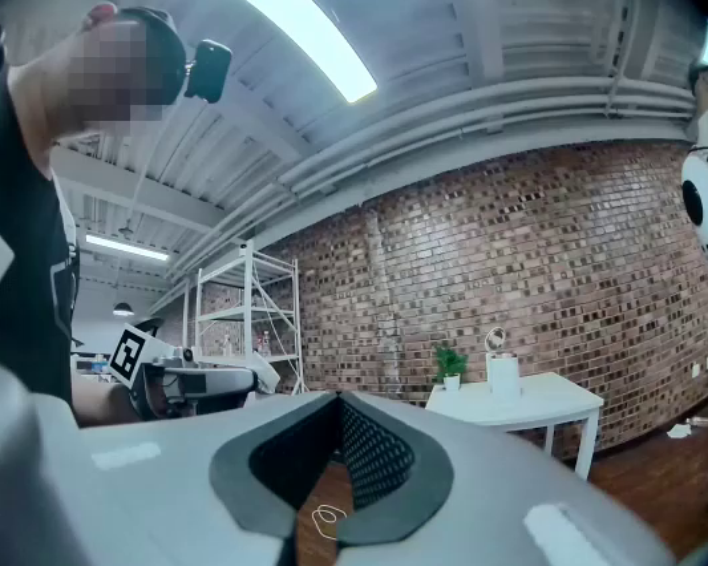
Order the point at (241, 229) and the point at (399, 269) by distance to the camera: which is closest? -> the point at (399, 269)
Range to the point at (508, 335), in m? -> approximately 1.10 meters
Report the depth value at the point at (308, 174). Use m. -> approximately 1.70 meters
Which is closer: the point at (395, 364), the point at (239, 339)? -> the point at (395, 364)
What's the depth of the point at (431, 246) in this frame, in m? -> approximately 1.46 meters
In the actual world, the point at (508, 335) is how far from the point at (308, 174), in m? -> approximately 2.01 meters
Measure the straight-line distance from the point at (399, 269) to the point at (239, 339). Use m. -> approximately 2.05 meters
